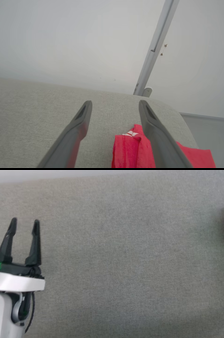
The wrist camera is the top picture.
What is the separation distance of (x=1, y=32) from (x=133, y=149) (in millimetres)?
554

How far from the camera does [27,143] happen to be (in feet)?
0.68

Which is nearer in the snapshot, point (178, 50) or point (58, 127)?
point (58, 127)

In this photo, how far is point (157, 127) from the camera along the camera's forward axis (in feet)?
0.25

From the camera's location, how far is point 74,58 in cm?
45.9

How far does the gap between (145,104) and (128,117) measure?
8.65 inches

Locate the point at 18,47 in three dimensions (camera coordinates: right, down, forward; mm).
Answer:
(-353, -140, 424)

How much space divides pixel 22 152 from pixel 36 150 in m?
0.02

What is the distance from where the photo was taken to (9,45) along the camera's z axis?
420mm

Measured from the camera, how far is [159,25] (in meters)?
0.41

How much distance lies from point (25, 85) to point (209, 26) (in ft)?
2.23

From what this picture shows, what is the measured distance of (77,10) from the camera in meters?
0.36

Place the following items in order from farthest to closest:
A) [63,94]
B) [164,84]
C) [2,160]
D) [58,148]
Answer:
1. [164,84]
2. [63,94]
3. [2,160]
4. [58,148]

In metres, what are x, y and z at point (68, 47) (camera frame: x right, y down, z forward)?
(-0.163, -0.140, 0.431)

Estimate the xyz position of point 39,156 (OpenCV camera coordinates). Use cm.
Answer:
(-12.5, 12.5, 19.4)

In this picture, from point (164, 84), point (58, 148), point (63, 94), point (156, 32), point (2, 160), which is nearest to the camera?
point (58, 148)

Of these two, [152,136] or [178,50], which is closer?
[152,136]

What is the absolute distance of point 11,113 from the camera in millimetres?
247

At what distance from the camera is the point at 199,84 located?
1.947ft

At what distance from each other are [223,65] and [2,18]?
3.051ft

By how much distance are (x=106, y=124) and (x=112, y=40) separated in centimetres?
29.7

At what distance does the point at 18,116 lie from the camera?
244 mm

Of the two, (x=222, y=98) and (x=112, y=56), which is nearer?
(x=112, y=56)
